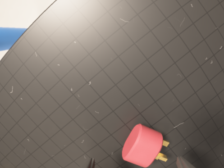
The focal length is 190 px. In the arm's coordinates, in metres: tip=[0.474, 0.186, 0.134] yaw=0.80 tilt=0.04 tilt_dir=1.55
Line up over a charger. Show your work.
Charger: at (144, 146)
Where the gripper would land: (131, 129)
Offset right in the picture ≈ 0.011 m
Offset up in the picture ≈ -0.002 m
Picture right, in the arm's axes = (cos(yaw), sin(yaw)) = (cos(0.80), sin(0.80)) = (0.697, 0.717)
Picture up, in the arm's axes = (-sin(yaw), cos(yaw)) = (-0.717, 0.697)
Move = offset right × picture right + offset up × picture up = 0.011 × (0.697, 0.717) + (-0.002) × (-0.717, 0.697) = (0.009, 0.006) m
Target = tip + move = (0.474, 0.186) + (0.009, 0.006) = (0.483, 0.192) m
Distance to move = √(0.009² + 0.006²) = 0.011 m
Lined up before the move (within 0.02 m)? 0.011 < 0.02, so yes
